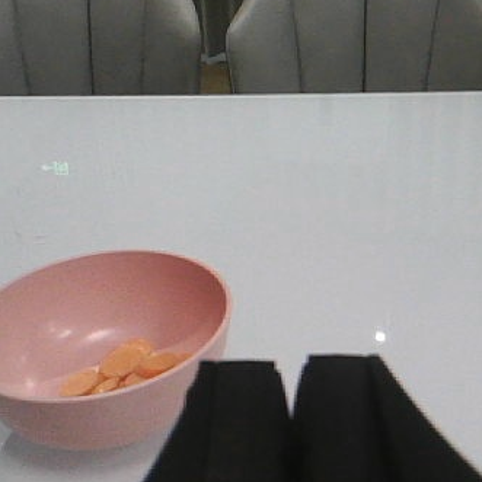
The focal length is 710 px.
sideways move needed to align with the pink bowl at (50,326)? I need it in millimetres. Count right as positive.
-132
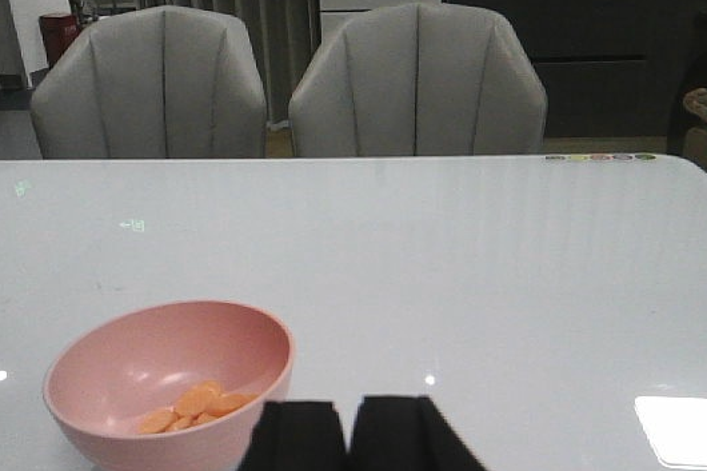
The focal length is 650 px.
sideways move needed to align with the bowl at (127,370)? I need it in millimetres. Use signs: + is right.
-133
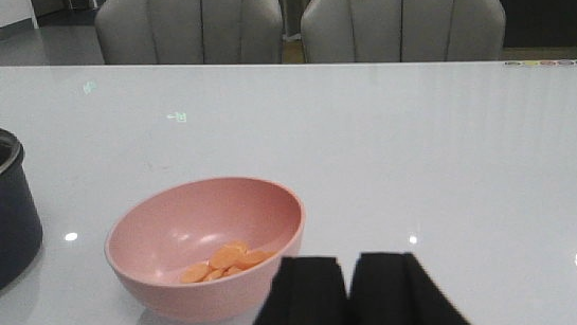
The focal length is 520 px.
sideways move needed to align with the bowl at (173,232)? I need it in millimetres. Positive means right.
-133
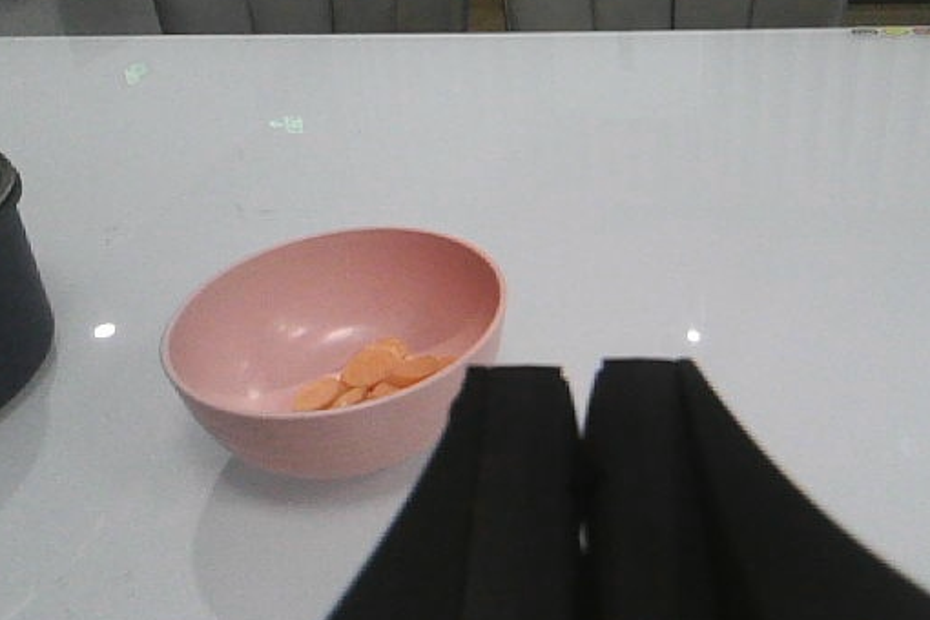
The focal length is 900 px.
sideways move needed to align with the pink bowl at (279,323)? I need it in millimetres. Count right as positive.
-132
